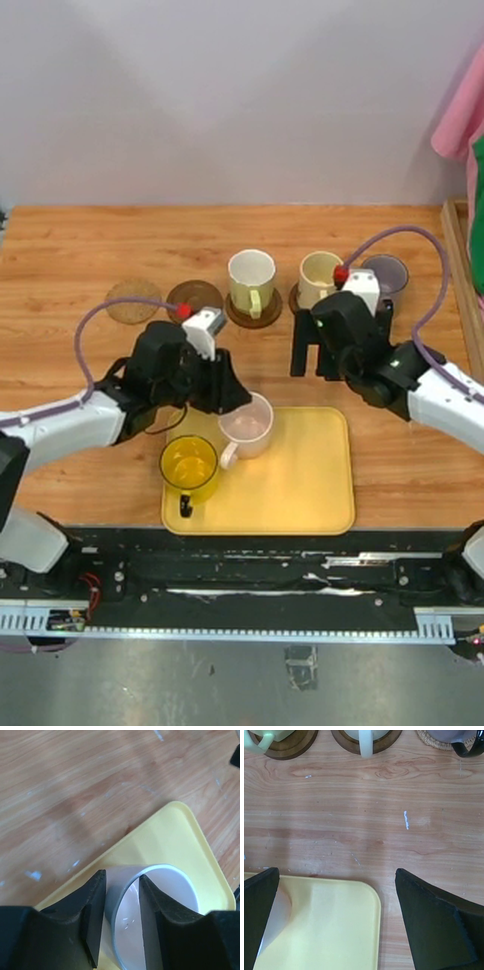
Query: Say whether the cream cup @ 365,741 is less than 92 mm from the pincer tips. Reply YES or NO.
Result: NO
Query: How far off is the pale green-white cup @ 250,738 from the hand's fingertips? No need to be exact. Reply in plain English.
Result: The distance separating the pale green-white cup @ 250,738 from the fingertips is 166 mm.
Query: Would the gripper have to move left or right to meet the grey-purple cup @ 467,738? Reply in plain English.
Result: The grey-purple cup @ 467,738 lies to the gripper's right.
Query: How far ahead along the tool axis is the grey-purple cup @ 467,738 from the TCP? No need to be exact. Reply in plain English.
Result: In the pointing direction, the distance still to close between the jaws and the grey-purple cup @ 467,738 is 176 mm.
